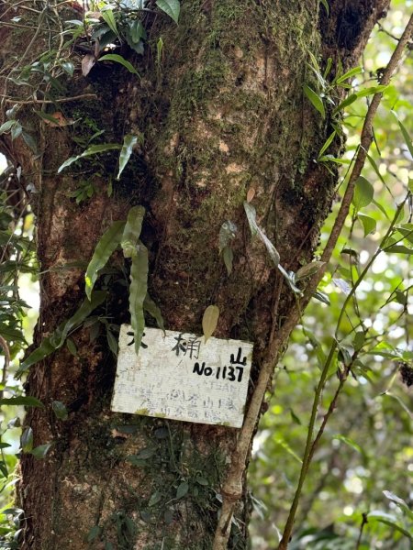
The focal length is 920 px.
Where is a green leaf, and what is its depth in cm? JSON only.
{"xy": [138, 292], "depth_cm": 139.5}
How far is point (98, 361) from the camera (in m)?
1.503
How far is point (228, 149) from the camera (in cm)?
146.8
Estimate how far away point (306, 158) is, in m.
1.540
